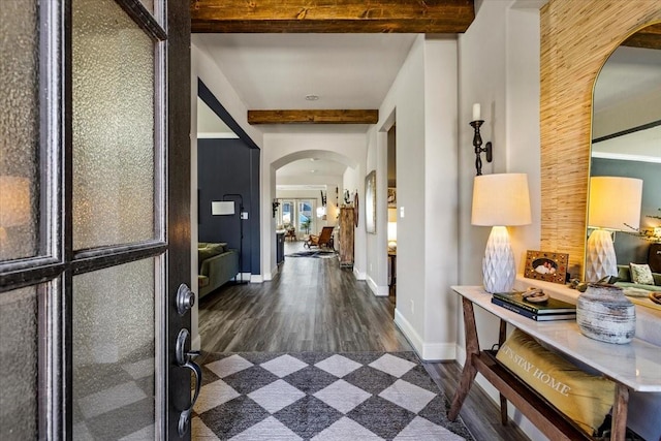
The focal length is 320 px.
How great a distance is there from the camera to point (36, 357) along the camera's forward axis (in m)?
0.46

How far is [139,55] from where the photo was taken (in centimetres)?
72

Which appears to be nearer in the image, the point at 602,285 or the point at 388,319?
the point at 602,285

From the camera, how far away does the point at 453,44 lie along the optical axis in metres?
2.65

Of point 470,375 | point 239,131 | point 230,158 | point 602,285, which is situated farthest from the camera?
point 230,158

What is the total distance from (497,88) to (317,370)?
232 centimetres

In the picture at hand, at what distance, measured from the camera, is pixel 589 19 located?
1.47 metres

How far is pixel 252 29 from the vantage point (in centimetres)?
245

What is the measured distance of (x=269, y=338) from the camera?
3.12 meters

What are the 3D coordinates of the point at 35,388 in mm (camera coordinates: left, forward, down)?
(416, 455, 238)

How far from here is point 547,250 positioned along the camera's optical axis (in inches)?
67.7

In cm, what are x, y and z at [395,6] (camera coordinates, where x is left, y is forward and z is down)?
(-47, 233, -154)

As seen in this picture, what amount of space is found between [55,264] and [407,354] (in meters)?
2.73

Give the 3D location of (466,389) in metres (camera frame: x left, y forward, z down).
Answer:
(-0.73, 1.74, 0.91)

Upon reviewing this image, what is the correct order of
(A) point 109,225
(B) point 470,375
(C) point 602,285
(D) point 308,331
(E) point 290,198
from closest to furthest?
(A) point 109,225
(C) point 602,285
(B) point 470,375
(D) point 308,331
(E) point 290,198

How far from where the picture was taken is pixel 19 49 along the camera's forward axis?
438 millimetres

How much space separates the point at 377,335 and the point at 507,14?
275cm

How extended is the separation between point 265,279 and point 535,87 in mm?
5059

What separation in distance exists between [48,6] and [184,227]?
20.5 inches

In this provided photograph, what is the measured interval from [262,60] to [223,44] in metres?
0.43

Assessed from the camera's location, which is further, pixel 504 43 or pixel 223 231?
pixel 223 231

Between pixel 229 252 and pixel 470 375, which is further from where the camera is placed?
pixel 229 252

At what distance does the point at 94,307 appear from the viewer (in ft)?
1.94
